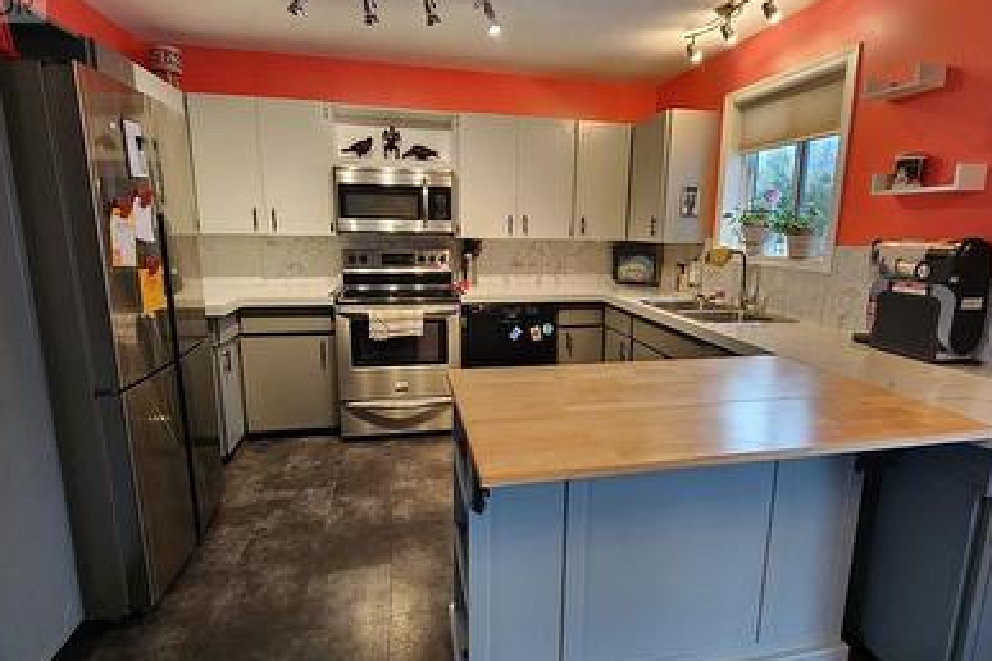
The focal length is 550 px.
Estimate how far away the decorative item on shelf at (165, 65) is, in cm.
336.5
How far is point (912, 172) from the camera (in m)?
2.12
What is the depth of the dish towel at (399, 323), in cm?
340.0
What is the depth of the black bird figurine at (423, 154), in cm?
368.8
